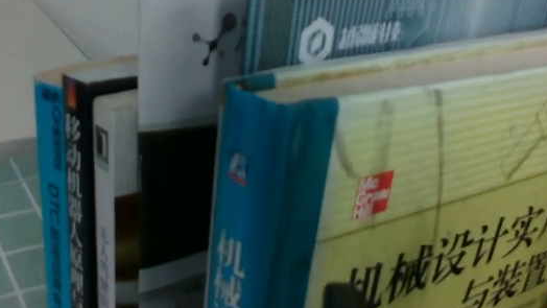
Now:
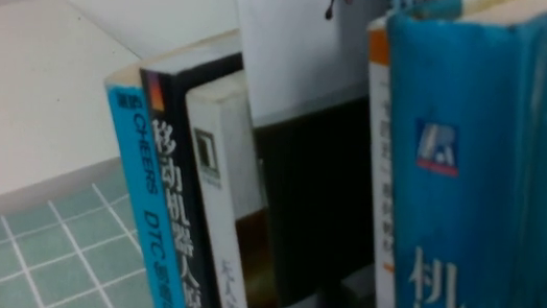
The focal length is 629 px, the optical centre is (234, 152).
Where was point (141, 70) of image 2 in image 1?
[63, 75]
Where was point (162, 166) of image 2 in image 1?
[68, 149]
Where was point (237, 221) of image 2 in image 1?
[116, 198]
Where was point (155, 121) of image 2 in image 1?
[67, 115]
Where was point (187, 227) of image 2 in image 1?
[79, 199]
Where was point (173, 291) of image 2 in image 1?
[62, 250]
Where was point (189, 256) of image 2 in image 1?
[78, 222]
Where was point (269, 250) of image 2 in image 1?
[138, 224]
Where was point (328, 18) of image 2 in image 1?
[205, 64]
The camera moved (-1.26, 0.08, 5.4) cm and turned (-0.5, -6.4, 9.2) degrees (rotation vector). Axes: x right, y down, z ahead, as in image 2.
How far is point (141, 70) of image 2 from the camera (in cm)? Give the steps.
In image 1: (63, 75)
Lens distortion: small
Corrected for the turn = (63, 75) rotated by (0.5, 6.4, -9.2) degrees = (126, 94)
Disparity in y = 94 - 70 = 24 px
Pixels from centre = 94 - 152 = -58 px
Depth = (focal length × move down - pixels from centre × move ahead) / disparity = (629 × 0.08 - (-58) × 5.4) / 24 = (50.32 - (-313.2)) / 24 = 363.52 / 24 = 15.1 cm
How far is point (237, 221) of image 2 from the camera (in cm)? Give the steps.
In image 1: (116, 198)
Lens distortion: small
Corrected for the turn = (116, 198) rotated by (0.5, 6.4, -9.2) degrees = (196, 204)
Disparity in x = 196 - 237 = -41 px
Pixels from centre = 196 - 234 = -38 px
Depth = (focal length × move right - pixels from centre × move ahead) / disparity = (629 × (-1.26) - (-38) × 5.4) / (-41) = (-792.54 - (-205.2)) / (-41) = -587.34 / (-41) = 14.3 cm
